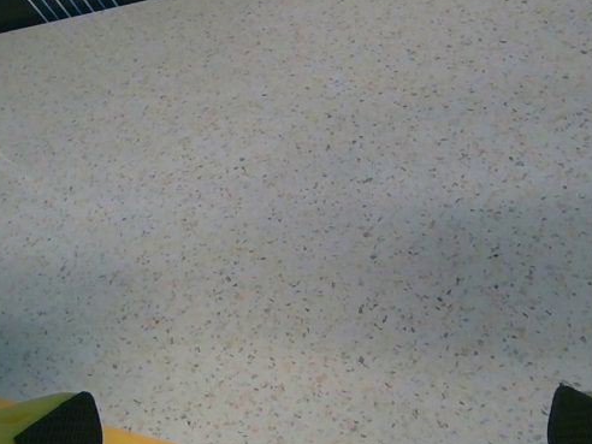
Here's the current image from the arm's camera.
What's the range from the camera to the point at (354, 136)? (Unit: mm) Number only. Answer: 361
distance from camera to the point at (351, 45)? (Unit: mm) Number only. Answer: 415
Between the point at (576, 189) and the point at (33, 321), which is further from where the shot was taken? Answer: point at (33, 321)
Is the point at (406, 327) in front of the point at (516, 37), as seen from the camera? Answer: yes
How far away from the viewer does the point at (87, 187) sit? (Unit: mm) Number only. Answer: 432
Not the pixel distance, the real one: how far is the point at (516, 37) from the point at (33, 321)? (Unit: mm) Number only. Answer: 435
